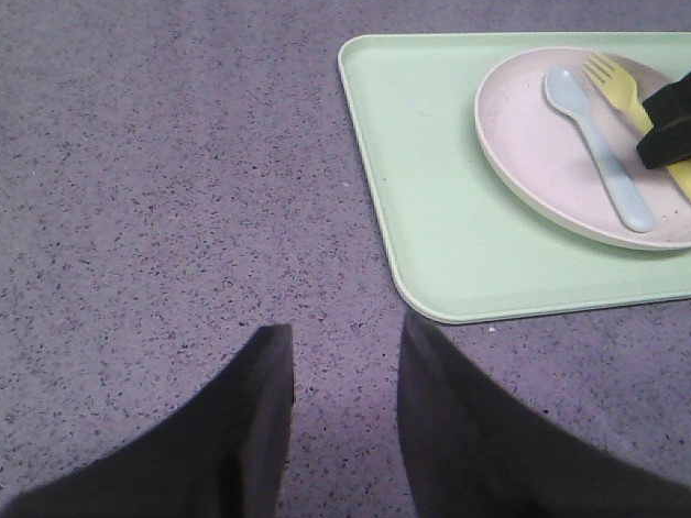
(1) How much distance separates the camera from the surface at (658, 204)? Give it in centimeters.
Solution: 38.0
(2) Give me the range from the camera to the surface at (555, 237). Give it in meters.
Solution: 0.359
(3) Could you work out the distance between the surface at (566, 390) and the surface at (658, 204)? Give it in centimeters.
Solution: 16.7
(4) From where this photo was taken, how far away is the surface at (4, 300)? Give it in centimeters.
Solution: 29.6
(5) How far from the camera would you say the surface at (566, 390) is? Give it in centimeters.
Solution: 30.3
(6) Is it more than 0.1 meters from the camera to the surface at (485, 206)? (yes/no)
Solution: yes
